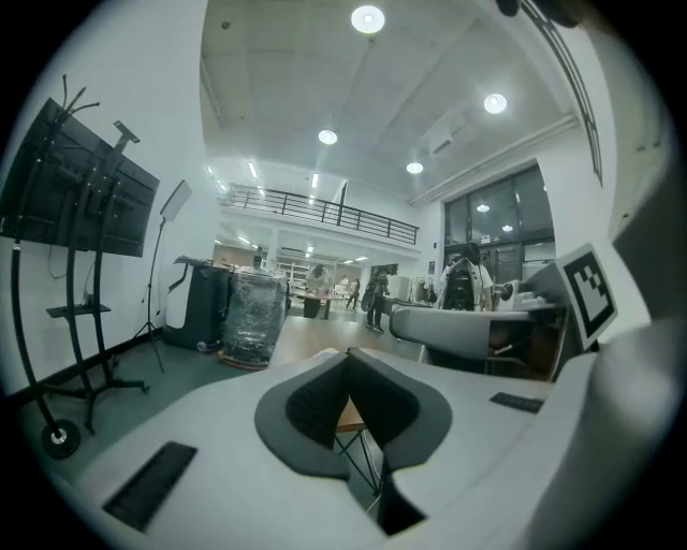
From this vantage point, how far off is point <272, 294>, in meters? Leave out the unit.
1.49

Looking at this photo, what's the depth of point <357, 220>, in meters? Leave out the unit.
5.42

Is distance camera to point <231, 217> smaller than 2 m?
no

